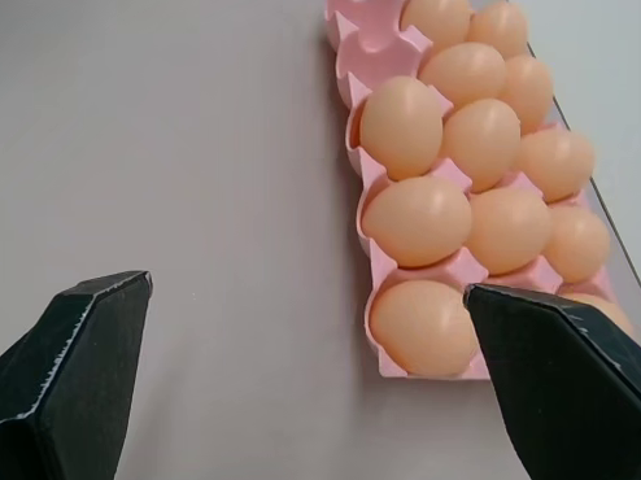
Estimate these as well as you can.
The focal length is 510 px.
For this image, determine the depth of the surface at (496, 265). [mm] 239 millimeters
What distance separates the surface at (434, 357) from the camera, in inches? 7.8 inches
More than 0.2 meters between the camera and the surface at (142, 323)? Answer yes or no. no
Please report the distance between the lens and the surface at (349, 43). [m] 0.273 meters
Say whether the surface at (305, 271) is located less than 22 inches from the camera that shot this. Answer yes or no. yes
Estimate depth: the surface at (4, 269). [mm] 182 millimeters
